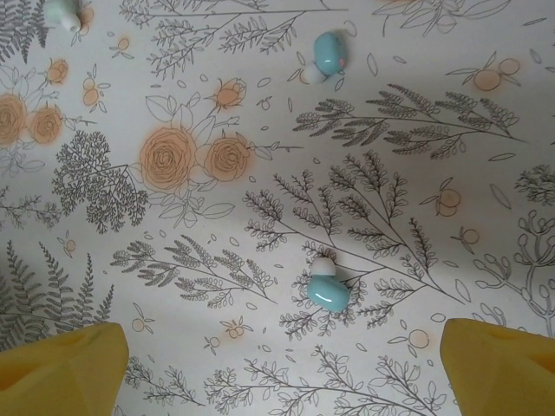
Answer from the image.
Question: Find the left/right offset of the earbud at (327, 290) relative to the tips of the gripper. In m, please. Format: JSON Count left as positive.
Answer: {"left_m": -0.022}

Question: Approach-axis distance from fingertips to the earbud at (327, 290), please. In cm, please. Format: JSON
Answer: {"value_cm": 6.1}

